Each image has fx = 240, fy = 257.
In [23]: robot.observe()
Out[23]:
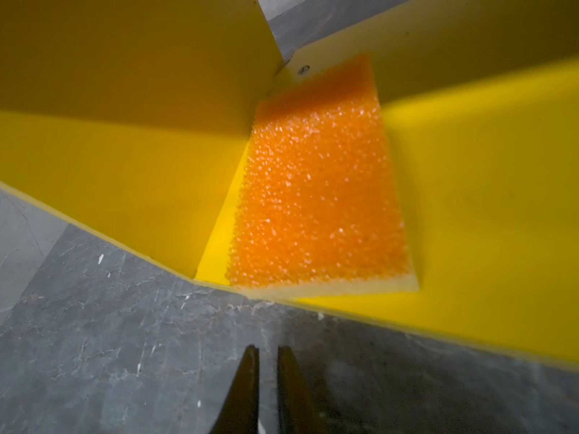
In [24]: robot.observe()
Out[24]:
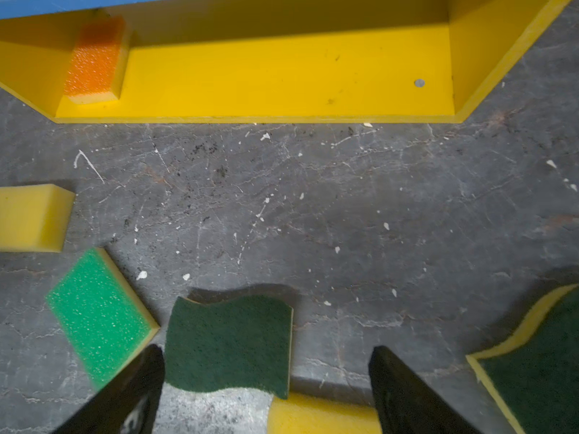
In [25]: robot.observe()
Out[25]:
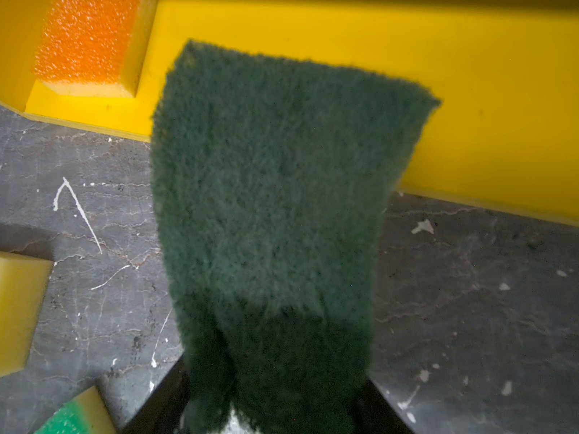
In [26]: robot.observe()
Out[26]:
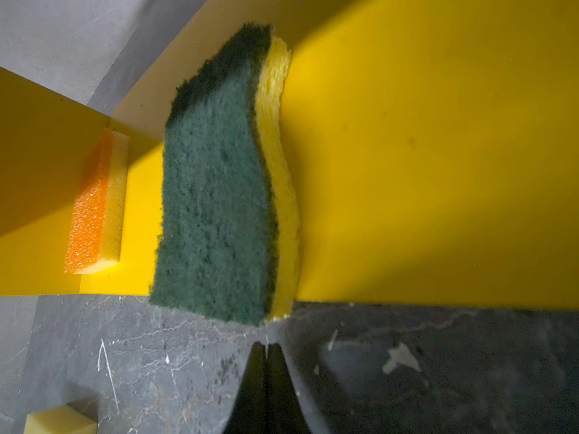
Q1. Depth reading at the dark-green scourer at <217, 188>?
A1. 3.7 inches

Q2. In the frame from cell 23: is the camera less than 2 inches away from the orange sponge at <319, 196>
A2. No

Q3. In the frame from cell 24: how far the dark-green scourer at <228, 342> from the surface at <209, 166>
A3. 7.0 inches

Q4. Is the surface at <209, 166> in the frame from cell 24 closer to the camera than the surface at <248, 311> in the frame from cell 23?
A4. No

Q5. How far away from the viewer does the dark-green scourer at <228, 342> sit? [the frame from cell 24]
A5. 8.1 inches

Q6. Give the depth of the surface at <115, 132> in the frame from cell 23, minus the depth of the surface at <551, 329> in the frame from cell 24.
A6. -3.7 inches

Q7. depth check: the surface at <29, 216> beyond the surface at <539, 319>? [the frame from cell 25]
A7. Yes

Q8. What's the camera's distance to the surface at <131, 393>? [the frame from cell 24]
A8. 2.5 inches

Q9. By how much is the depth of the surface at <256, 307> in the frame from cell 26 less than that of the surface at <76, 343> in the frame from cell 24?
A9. 5.8 inches

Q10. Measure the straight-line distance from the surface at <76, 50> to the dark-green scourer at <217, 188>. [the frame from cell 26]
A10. 19.2 inches

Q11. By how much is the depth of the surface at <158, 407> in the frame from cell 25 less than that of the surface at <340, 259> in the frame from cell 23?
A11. 1.1 inches

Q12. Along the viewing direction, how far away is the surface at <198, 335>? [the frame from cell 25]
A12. 2.8 inches

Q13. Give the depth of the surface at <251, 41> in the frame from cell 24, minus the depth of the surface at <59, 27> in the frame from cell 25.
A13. 5.5 inches

